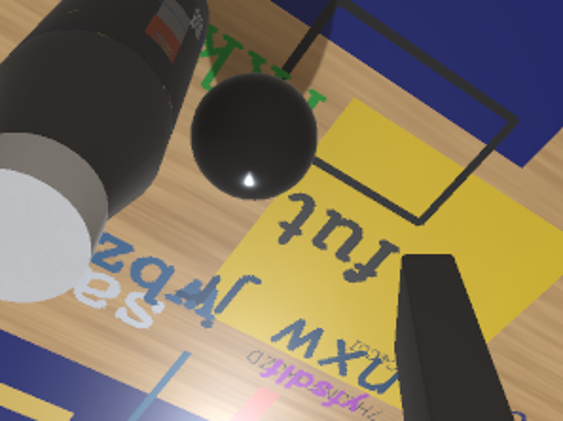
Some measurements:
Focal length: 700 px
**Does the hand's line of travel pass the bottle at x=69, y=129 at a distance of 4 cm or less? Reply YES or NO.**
YES

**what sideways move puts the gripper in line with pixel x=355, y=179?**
right by 4.6 cm

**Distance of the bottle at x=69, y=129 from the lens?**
~13.7 cm

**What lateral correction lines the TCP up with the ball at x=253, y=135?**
right by 1.2 cm

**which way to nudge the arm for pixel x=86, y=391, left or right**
left

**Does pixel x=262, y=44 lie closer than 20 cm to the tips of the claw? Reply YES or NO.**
YES

